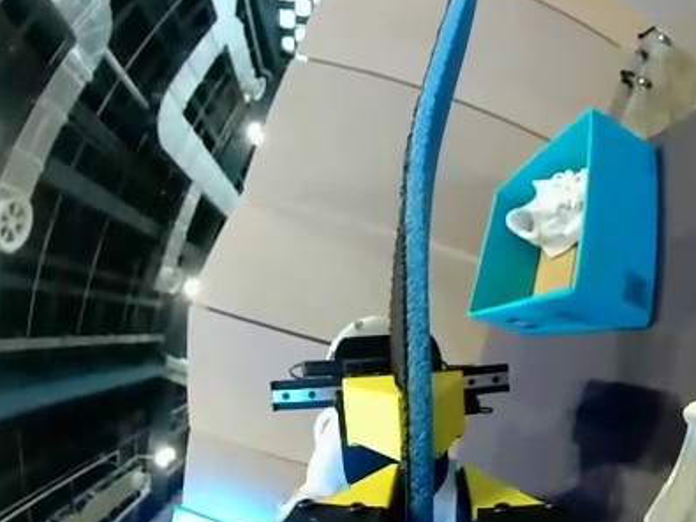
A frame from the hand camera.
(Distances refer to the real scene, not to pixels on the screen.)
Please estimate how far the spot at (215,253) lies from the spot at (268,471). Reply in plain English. The direct distance between the spot at (215,253) and the spot at (268,471) works out to 4.0ft.
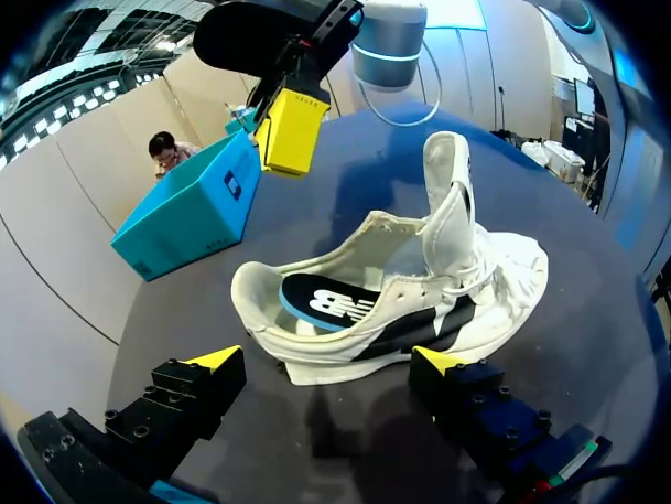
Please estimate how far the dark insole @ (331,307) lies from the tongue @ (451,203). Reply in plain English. The direct distance between the dark insole @ (331,307) and the tongue @ (451,203) works out to 0.4ft.
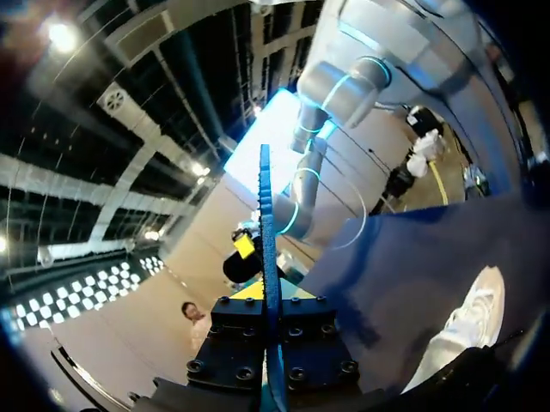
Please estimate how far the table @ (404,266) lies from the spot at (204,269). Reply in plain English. The direct distance between the table @ (404,266) and the spot at (204,269) works out to 8.1ft.
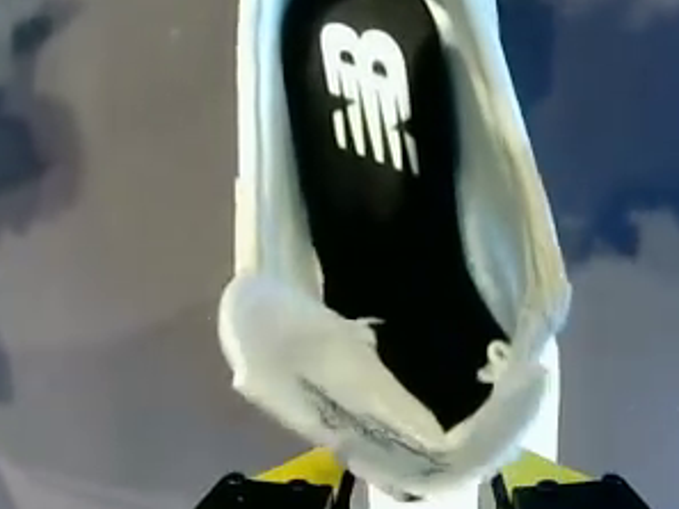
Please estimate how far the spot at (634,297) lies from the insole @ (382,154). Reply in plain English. The direct distance between the spot at (634,297) and the insole @ (382,154) works out to 0.5ft.
